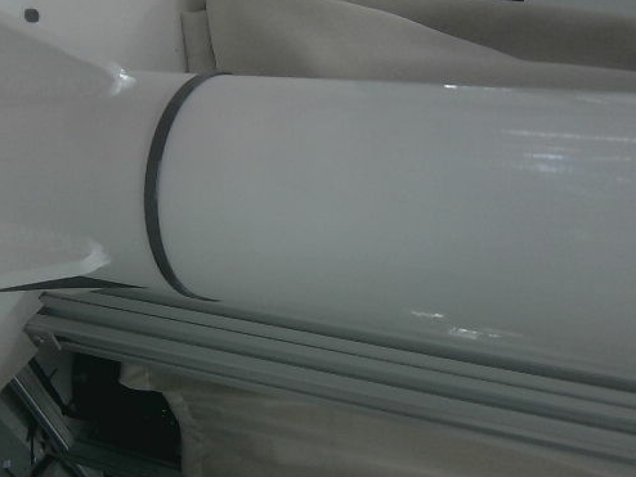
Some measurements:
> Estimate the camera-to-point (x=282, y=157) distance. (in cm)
25.6 cm
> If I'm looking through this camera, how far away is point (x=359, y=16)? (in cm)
61.0 cm
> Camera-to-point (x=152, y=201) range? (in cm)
26.9 cm
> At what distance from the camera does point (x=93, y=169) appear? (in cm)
27.8 cm
